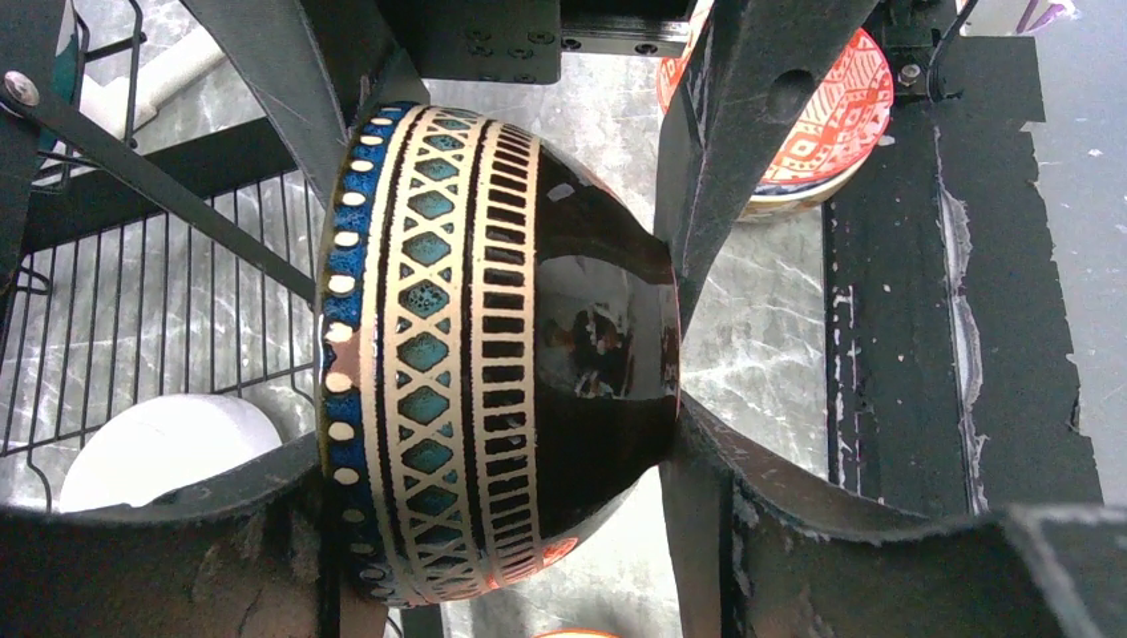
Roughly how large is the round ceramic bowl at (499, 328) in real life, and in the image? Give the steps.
Physical size ~ 8.7 cm
Edges: (498, 122), (498, 586)
Size in pixels = 586 - 122 = 464 px
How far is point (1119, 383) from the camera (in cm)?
28.5
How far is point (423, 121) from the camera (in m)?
0.103
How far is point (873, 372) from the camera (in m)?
0.310
